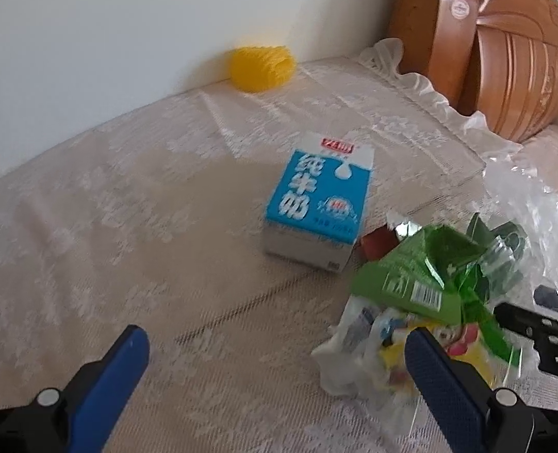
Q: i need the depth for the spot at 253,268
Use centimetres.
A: 24.0
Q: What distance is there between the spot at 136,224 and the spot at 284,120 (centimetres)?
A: 19.9
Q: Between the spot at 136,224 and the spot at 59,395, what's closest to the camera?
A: spot at 59,395
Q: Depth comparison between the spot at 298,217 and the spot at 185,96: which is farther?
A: spot at 185,96
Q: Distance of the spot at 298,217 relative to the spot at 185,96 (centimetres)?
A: 26.6
